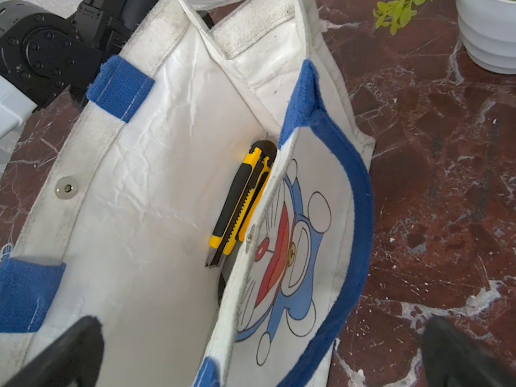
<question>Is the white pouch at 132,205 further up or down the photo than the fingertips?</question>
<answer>up</answer>
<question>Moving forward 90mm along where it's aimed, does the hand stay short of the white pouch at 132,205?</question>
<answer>yes</answer>
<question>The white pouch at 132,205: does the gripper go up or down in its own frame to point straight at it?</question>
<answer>down</answer>
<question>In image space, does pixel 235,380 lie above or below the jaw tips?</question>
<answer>below</answer>
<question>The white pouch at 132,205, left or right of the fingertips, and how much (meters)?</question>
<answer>left by 0.109m</answer>
